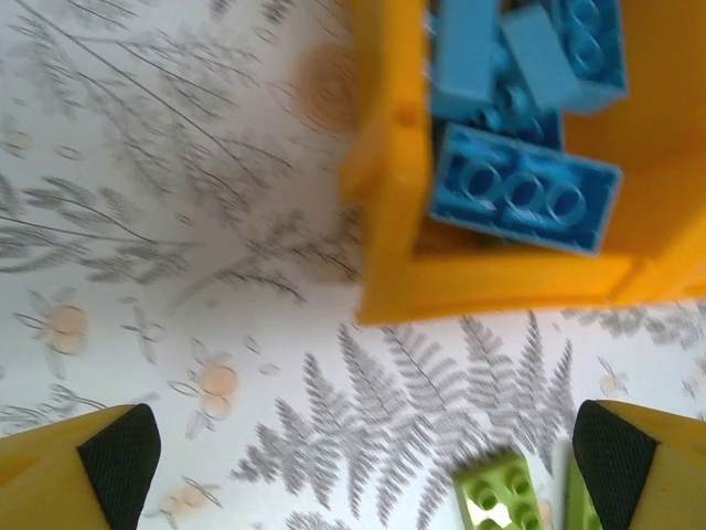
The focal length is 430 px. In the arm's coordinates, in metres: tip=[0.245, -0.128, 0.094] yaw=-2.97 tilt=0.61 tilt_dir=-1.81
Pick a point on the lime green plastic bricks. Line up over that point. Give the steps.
Lime green plastic bricks: at (503, 493)
Going straight down, the gripper lands at: (309, 371)
Offset right in the picture ≈ 0.080 m
Offset up in the picture ≈ -0.052 m
Picture right, in the arm's axes = (cos(yaw), sin(yaw)) = (cos(-2.97), sin(-2.97)) = (-0.985, -0.171)
Picture up, in the arm's axes = (-sin(yaw), cos(yaw)) = (0.171, -0.985)
Move = offset right × picture right + offset up × picture up = 0.080 × (-0.985, -0.171) + (-0.052) × (0.171, -0.985) = (-0.088, 0.038) m
Goal = tip + move = (0.245, -0.128) + (-0.088, 0.038) = (0.157, -0.090) m
Length of the move = √((-0.088)² + 0.038²) = 0.096 m
Lined up to begin with (within 0.02 m)? 0.096 ≥ 0.02, so no
